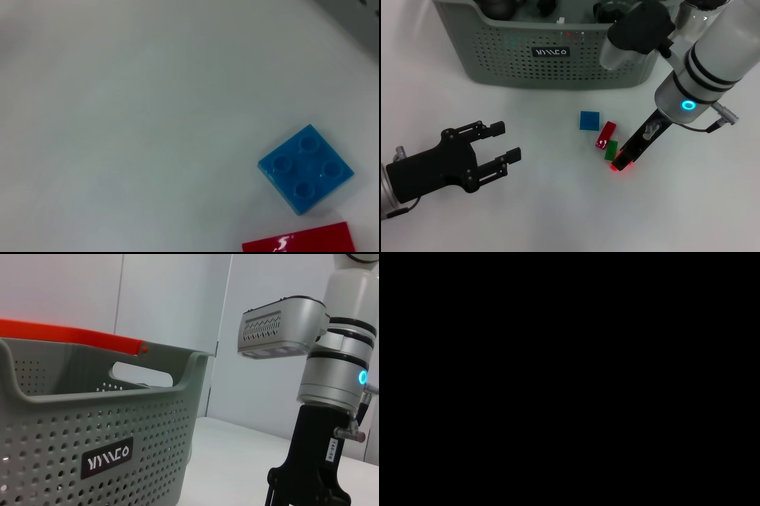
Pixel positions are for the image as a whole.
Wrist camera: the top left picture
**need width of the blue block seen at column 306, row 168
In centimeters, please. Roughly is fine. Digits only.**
3

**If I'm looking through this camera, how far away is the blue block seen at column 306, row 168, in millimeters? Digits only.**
204

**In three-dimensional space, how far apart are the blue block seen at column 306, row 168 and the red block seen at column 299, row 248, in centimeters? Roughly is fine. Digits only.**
4

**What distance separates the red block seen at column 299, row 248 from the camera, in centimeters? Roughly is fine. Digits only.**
20

